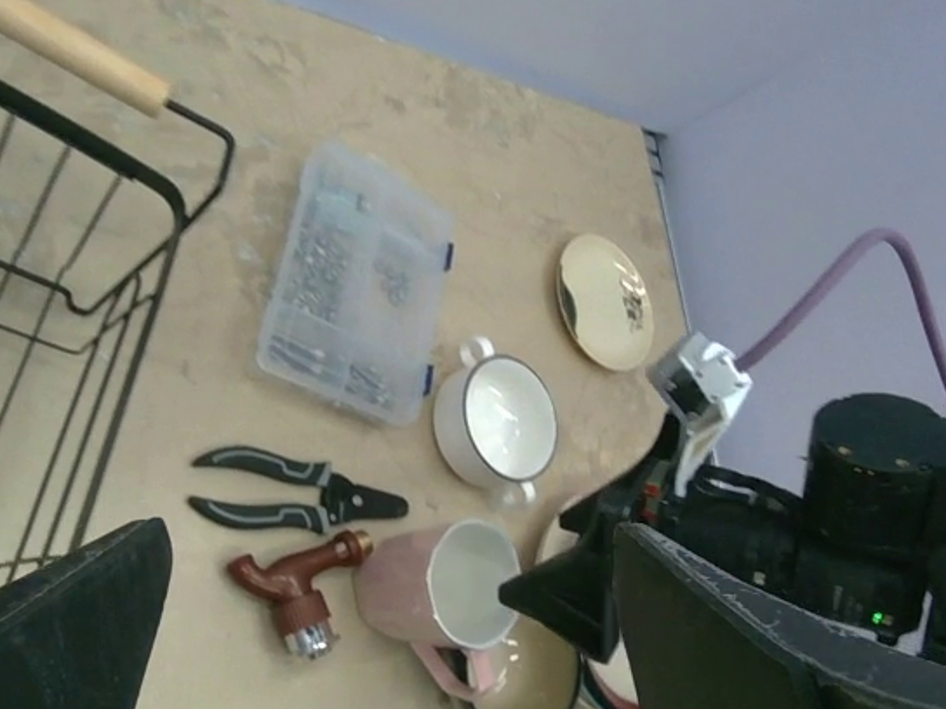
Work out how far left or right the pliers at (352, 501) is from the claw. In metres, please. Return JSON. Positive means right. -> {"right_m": -0.05}
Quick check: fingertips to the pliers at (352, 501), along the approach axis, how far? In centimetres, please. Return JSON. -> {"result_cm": 25}
